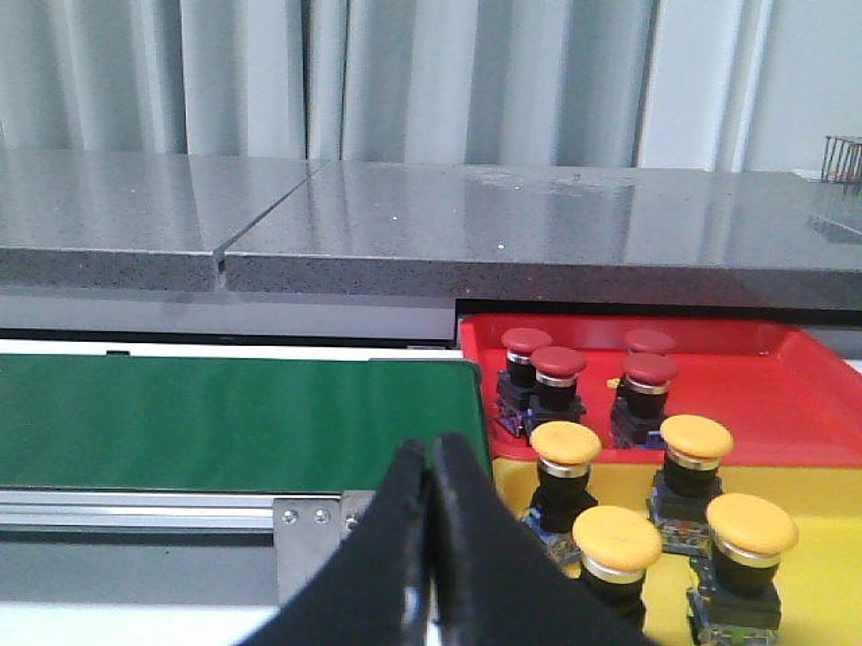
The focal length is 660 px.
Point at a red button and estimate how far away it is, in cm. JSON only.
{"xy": [558, 362], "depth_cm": 45.2}
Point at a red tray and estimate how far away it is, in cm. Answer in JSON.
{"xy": [761, 377], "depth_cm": 60.5}
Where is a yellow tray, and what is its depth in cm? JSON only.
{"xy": [818, 579], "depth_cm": 37.2}
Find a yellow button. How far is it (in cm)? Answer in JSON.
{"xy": [612, 534], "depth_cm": 29.3}
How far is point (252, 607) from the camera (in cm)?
34.9
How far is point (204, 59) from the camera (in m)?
1.17
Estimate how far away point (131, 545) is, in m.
0.37
